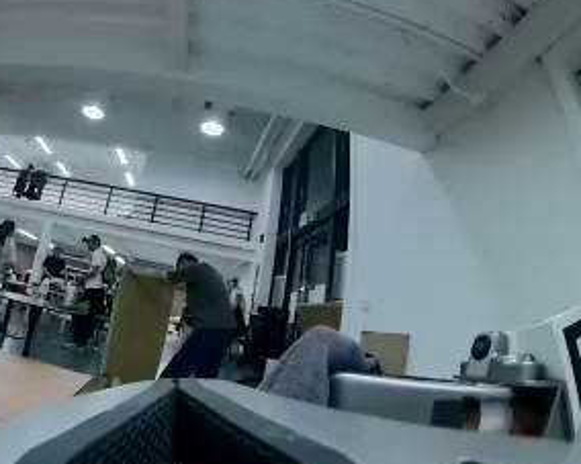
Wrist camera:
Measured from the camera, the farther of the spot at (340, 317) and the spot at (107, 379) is the spot at (340, 317).
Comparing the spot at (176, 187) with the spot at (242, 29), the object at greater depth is the spot at (176, 187).
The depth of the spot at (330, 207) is four hundred seventy-five centimetres.
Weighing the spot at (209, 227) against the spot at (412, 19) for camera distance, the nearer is the spot at (412, 19).
